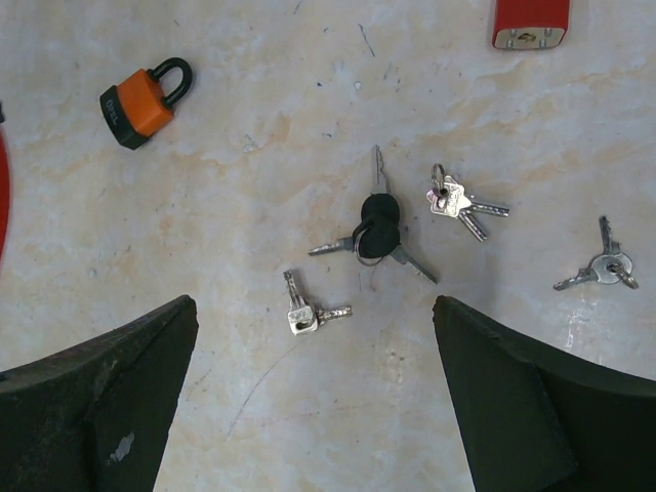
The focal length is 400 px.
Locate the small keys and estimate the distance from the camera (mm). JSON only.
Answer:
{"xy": [308, 313], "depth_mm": 249}

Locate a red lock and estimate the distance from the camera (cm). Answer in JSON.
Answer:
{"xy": [530, 23], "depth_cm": 19.6}

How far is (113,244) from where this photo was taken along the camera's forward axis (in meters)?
0.317

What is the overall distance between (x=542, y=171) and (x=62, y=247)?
36.4 centimetres

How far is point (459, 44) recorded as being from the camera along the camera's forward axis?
8.94 inches

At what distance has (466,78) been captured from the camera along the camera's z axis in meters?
0.225

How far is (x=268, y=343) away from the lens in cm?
26.6

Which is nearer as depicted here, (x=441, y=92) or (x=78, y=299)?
(x=441, y=92)

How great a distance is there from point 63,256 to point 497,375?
1.177 feet

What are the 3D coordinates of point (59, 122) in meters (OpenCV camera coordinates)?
(-0.231, -0.109, 0.342)

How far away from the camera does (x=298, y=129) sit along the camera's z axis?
262mm

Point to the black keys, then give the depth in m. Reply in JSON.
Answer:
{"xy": [377, 234], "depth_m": 0.225}

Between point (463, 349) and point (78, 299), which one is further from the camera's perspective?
point (78, 299)

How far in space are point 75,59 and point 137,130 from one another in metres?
0.119

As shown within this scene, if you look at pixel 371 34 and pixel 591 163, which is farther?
pixel 371 34

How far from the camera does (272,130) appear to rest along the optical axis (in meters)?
0.269

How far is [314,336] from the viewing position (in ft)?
0.835

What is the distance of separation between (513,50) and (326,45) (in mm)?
112

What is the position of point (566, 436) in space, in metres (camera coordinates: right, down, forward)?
(0.043, 0.033, 0.071)

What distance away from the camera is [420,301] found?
23.2 cm
